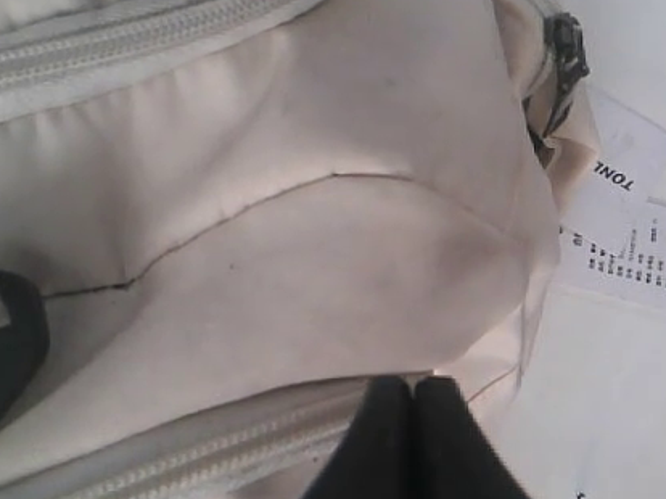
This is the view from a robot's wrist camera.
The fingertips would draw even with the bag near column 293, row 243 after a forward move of 2.2 cm.
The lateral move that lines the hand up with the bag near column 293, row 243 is 2.0 cm to the left.
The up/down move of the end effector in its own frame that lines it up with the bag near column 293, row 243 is 2.2 cm up.
